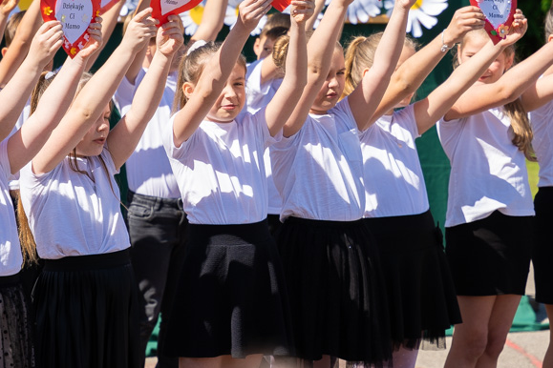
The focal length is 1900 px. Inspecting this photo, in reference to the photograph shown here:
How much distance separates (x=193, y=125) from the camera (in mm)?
6145

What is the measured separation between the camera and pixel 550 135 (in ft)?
24.9

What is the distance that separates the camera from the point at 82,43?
5.84 metres

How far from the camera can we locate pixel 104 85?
571cm

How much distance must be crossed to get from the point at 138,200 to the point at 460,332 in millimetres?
1857

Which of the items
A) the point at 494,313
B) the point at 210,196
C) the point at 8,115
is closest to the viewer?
the point at 8,115

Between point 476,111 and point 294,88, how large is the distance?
4.06 ft

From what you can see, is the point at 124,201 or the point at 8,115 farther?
the point at 124,201

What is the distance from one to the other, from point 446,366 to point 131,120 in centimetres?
194

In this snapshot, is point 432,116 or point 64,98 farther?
point 432,116

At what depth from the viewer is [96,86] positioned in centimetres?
574

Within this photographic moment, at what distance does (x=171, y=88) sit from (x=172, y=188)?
454mm

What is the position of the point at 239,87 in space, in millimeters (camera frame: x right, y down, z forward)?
(-127, -331, 6481)

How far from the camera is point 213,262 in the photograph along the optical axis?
20.7 feet

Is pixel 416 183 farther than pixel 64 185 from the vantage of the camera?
Yes

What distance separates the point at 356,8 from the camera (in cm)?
1085

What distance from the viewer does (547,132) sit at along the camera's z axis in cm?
763

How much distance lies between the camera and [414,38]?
1105cm

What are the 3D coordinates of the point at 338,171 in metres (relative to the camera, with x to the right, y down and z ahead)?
(0.22, -0.05, 6.69)

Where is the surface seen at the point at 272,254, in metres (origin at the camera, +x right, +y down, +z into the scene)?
(-0.01, 0.24, 6.43)

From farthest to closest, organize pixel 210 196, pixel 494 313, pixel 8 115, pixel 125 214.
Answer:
1. pixel 125 214
2. pixel 494 313
3. pixel 210 196
4. pixel 8 115

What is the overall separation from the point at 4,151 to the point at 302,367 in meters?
1.55

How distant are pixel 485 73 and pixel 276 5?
140 cm
